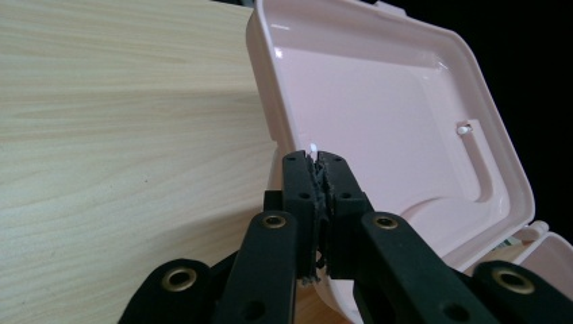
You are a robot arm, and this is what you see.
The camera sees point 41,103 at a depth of 0.219 meters.
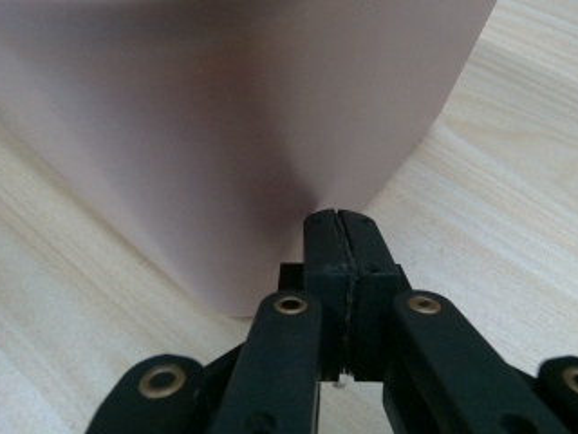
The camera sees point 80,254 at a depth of 0.158 meters.
